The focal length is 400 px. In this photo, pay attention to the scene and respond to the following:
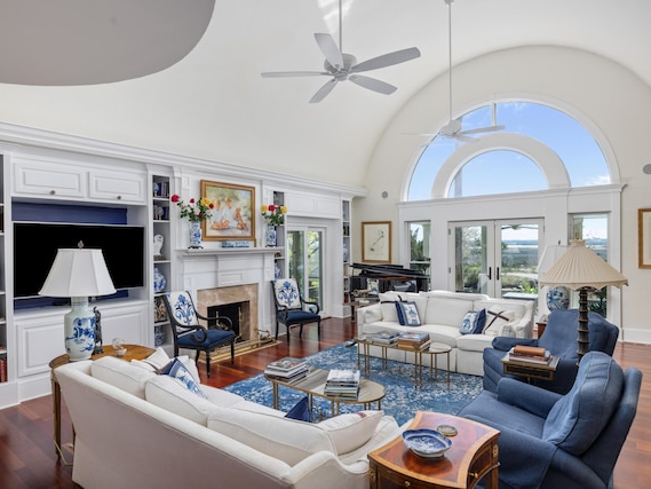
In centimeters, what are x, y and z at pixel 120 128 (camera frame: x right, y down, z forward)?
(-251, -141, 482)

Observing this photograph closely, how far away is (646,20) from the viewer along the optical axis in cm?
446

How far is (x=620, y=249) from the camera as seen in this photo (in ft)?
20.8

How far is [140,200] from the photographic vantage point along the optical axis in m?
5.08

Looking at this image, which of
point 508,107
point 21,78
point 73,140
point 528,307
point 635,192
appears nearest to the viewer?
point 21,78

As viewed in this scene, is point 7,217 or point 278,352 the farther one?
point 278,352

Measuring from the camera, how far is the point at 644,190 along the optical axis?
20.3ft

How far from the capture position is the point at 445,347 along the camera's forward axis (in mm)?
4421

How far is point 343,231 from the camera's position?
8704 millimetres

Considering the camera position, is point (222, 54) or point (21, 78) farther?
point (222, 54)

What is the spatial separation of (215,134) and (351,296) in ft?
13.2

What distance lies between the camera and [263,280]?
665 centimetres

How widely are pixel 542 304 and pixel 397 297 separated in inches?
112

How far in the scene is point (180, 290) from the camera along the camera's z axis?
17.9 ft

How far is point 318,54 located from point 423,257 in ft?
15.1

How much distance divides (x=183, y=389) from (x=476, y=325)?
3.84 meters

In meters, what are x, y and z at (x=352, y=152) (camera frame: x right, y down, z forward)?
(0.58, -1.93, 8.41)

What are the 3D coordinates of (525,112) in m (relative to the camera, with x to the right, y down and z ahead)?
(3.59, -2.37, 7.22)

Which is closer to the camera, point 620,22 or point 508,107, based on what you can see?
point 620,22

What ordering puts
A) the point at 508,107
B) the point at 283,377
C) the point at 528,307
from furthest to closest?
the point at 508,107, the point at 528,307, the point at 283,377

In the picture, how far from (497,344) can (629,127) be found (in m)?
4.78

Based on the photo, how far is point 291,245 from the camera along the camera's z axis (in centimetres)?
769

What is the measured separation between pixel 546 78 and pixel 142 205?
6.84m
